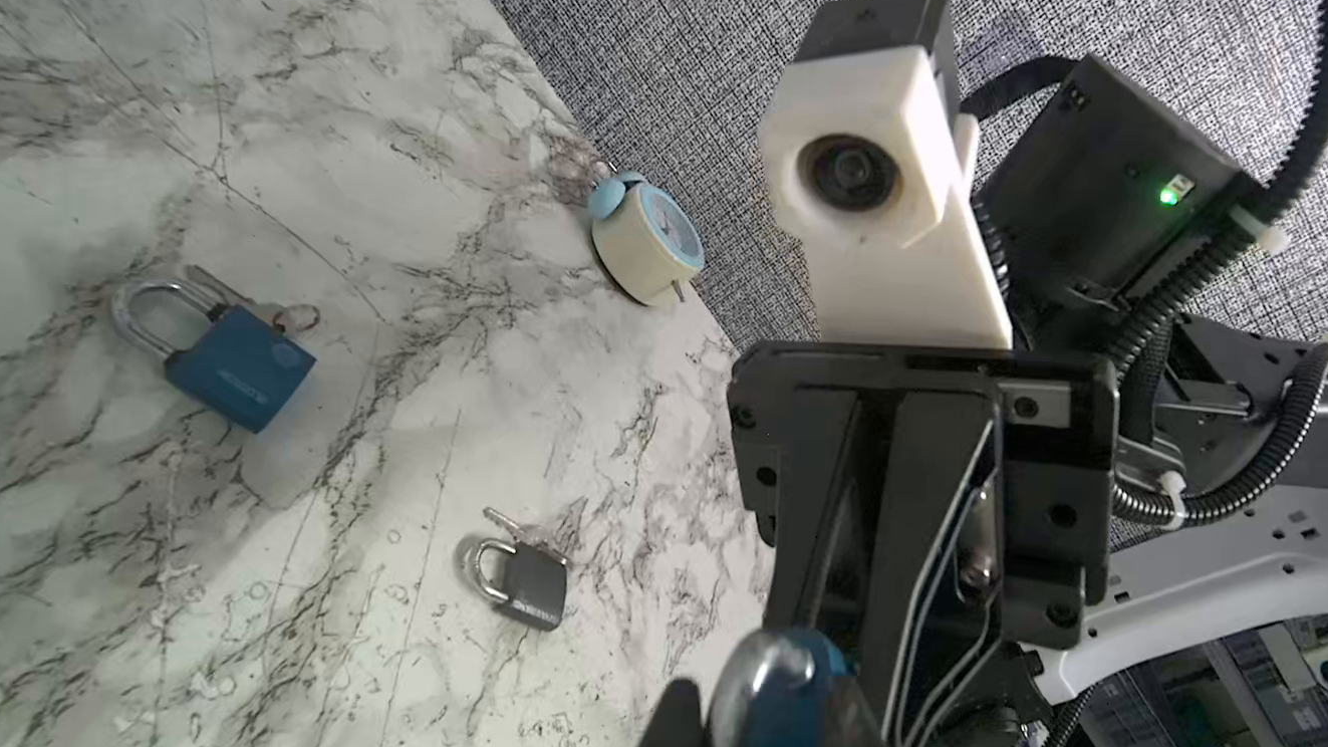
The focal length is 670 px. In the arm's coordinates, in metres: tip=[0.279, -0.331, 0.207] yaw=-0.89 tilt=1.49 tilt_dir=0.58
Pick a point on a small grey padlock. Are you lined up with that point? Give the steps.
Small grey padlock: at (531, 596)
Where the gripper would land if it went straight down: (752, 719)
Gap right in the picture: about 0.073 m (measured parallel to the ground, though from here the point appears left of the landing spot)
Gap up in the picture: about 0.144 m
Picture right, in the arm's axes = (cos(yaw), sin(yaw)) = (cos(-0.89), sin(-0.89)) = (0.629, -0.777)
Picture up, in the arm's axes = (-sin(yaw), cos(yaw)) = (0.777, 0.629)
Move = gap right * picture right + gap up * picture up = 0.073 * (0.629, -0.777) + 0.144 * (0.777, 0.629) = (0.158, 0.034) m
Goal = tip + move = (0.279, -0.331) + (0.158, 0.034) = (0.437, -0.297) m
Distance to move = sqrt(0.158^2 + 0.034^2) = 0.162 m
Lined up (within 0.02 m)? 0.162 >= 0.02, so no
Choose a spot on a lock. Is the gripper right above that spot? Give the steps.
Lock: at (243, 370)
Where the gripper would land if it went straight down: (752, 719)
Gap right in the picture: about -0.072 m
Gap up in the picture: about 0.151 m
Picture right, in the arm's axes = (cos(yaw), sin(yaw)) = (cos(-0.89), sin(-0.89)) = (0.629, -0.777)
Picture up, in the arm's axes = (-sin(yaw), cos(yaw)) = (0.777, 0.629)
Move = gap right * picture right + gap up * picture up = -0.072 * (0.629, -0.777) + 0.151 * (0.777, 0.629) = (0.072, 0.151) m
Goal = tip + move = (0.279, -0.331) + (0.072, 0.151) = (0.351, -0.180) m
Distance to move = sqrt(0.072^2 + 0.151^2) = 0.167 m
Lined up (within 0.02 m)? 0.167 >= 0.02, so no
